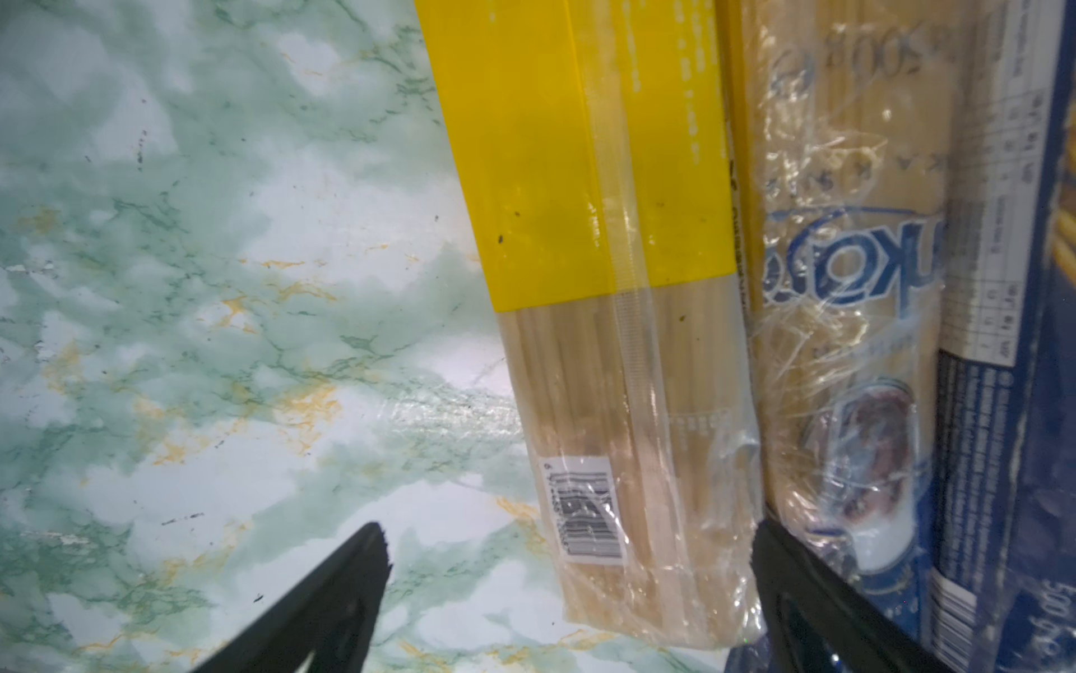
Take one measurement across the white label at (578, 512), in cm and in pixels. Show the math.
Physical size ≈ 2.2 cm
Endpoints: (552, 517), (618, 505)
Size in pixels = sqrt((618 - 552)^2 + (517 - 505)^2) = 67 px
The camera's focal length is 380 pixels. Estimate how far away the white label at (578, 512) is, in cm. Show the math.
Distance from the camera = focal length * physical size / size in pixels = 380 * 2.2 / 67 = 12.5 cm
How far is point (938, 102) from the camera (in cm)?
8.5
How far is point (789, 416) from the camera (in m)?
0.102
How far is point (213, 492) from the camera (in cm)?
17.8
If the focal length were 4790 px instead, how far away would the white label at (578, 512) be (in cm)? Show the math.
Distance from the camera = focal length * physical size / size in pixels = 4790 * 2.2 / 67 = 157.3 cm
